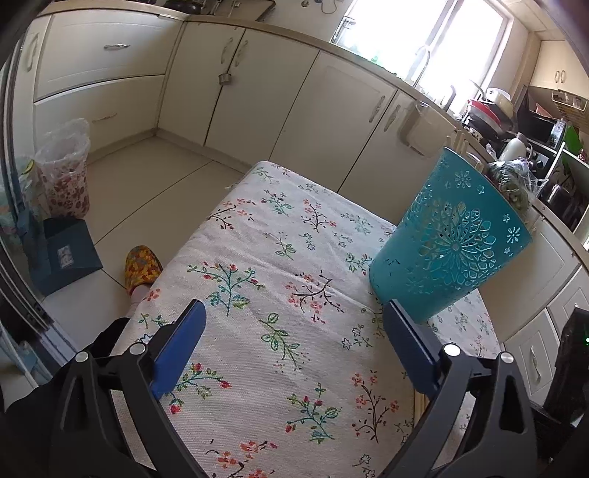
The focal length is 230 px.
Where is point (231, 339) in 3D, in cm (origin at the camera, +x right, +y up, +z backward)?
(-3.9, -6.3, -12.9)

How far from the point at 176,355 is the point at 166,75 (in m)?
1.339

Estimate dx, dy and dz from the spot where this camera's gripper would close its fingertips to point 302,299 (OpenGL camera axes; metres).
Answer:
(0.008, -0.014, -0.047)

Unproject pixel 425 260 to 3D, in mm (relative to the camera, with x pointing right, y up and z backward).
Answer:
(115, -19, -174)

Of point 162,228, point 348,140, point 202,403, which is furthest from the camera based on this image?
point 348,140

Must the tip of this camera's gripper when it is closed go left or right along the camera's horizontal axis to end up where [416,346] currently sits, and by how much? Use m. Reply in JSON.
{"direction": "right", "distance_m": 0.049}

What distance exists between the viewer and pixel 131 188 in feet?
2.436

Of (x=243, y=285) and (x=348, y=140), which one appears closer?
(x=243, y=285)

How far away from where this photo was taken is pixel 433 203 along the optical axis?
0.166 meters

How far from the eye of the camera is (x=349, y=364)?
0.488 feet

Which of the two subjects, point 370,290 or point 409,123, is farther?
point 409,123

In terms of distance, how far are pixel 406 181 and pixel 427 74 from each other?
36.07 inches

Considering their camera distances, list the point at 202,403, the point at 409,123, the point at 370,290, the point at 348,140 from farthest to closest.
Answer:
the point at 348,140 → the point at 409,123 → the point at 370,290 → the point at 202,403

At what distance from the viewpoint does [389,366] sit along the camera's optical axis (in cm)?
16.0

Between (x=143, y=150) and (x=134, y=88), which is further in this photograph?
(x=143, y=150)

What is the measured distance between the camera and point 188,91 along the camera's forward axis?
881 mm

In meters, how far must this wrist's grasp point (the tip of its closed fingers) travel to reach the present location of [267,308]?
0.036

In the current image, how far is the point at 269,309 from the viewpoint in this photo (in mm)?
158

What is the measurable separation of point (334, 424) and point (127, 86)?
1252mm

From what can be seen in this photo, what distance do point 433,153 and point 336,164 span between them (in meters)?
0.442

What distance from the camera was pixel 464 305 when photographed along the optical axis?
289 millimetres

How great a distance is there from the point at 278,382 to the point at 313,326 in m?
0.055

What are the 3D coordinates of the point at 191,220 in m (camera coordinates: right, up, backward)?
(-0.371, 0.068, -0.773)

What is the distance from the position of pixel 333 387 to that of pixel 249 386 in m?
0.060

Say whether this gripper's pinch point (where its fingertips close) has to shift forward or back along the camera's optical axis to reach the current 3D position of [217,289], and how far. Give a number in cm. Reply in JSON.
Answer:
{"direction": "forward", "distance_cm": 1.9}

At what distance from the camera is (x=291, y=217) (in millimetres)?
252

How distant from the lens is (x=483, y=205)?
0.407 ft
